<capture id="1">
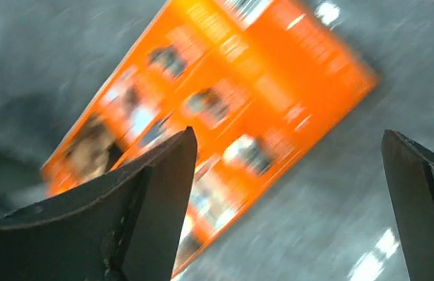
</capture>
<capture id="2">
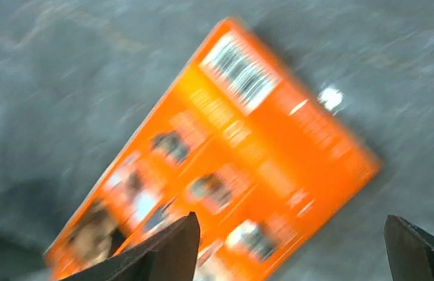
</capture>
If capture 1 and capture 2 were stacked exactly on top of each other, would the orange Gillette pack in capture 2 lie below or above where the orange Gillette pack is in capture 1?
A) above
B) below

B

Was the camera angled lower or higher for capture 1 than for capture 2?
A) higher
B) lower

B

